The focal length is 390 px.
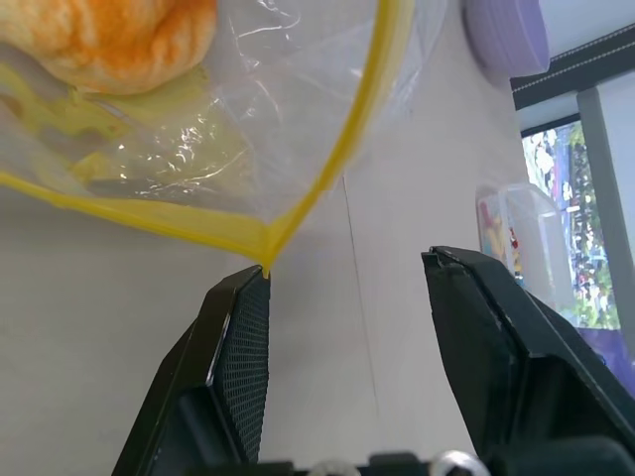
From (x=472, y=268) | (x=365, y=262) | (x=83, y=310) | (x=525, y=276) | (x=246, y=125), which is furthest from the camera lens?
(x=525, y=276)

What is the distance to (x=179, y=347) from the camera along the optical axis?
6.9 centimetres

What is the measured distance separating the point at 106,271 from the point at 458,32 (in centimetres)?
40.1

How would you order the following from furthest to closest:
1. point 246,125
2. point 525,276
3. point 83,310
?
point 525,276, point 246,125, point 83,310

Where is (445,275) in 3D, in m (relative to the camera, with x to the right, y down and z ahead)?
(0.028, 0.008, 0.082)

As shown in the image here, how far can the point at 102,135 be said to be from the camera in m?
0.111

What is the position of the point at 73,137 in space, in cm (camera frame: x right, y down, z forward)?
(-6.5, -2.7, 10.5)

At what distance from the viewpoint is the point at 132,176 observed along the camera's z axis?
4.56 inches

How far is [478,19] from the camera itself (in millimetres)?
382

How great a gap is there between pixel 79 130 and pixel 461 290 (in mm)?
105

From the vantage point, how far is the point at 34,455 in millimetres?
88

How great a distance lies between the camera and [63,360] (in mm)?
95

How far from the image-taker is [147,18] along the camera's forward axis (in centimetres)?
10.5

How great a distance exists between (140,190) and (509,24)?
38.6 cm

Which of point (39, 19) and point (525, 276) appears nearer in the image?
point (39, 19)

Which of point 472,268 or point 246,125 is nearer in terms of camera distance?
point 472,268

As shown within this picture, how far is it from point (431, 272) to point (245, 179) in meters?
0.078

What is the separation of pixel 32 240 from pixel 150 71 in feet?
0.183

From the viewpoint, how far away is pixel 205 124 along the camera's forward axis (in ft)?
0.442

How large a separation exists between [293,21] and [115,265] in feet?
0.434

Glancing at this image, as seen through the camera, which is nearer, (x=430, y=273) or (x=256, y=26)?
(x=430, y=273)

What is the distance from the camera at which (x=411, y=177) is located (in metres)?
0.257

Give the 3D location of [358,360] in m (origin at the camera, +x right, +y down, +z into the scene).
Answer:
(0.022, 0.058, 0.185)
